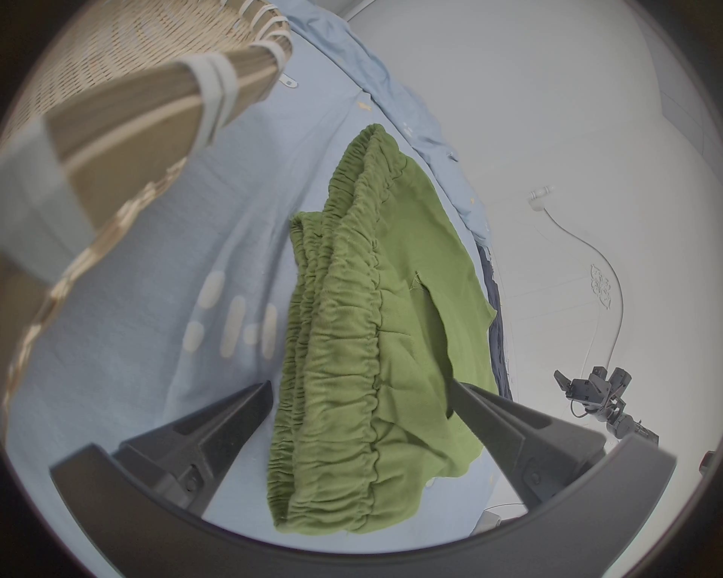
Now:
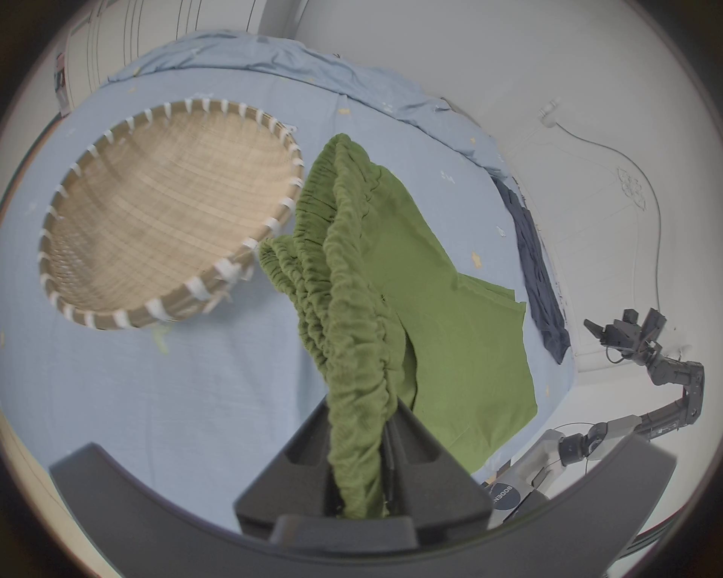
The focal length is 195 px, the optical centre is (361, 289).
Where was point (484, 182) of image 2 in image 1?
[470, 244]
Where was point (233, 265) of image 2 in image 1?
moved
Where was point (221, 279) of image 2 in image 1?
moved
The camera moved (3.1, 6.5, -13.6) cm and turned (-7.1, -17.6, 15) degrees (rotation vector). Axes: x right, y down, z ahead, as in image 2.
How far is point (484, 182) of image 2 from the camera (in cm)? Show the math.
Same point in image 1: (470, 244)
Lens distortion: too large to triangulate
Estimated depth ≈ 57.4 cm
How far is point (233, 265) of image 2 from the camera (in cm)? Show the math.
Same point in image 1: it moved, so can't triangulate
Estimated depth ≈ 11.3 cm
